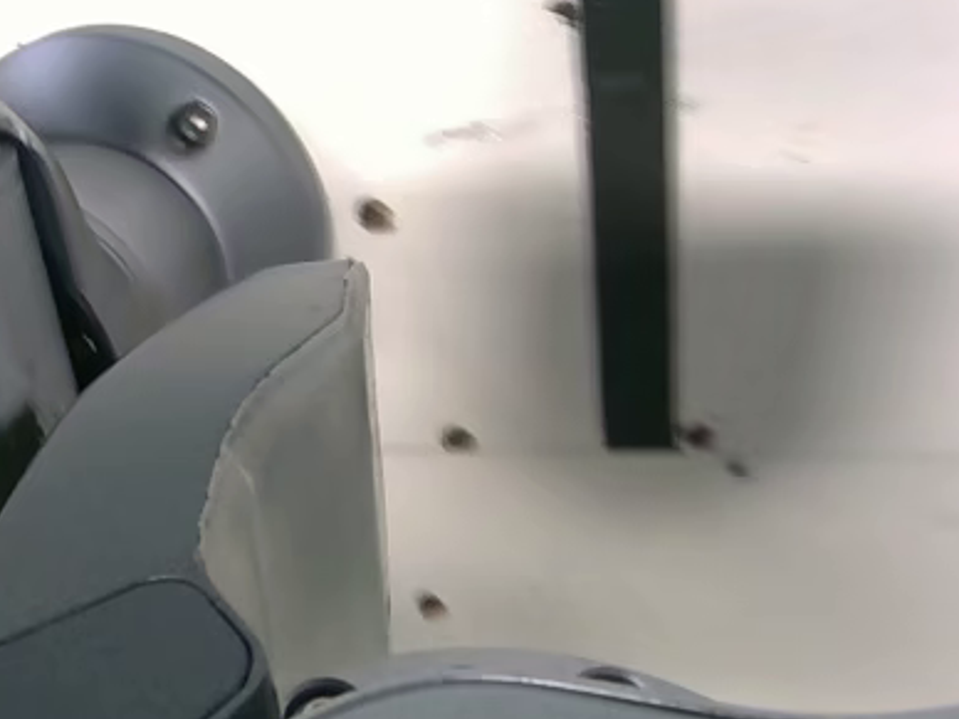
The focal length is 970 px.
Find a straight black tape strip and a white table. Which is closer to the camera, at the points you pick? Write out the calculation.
Straight black tape strip: at (629, 147), depth ≈ 22.0 cm
White table: at (908, 596), depth ≈ 26.8 cm
Comparison: 22.0 < 26.8
Closer: straight black tape strip
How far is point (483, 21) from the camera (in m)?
0.213
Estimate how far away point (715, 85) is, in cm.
20.9
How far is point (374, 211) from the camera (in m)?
0.243
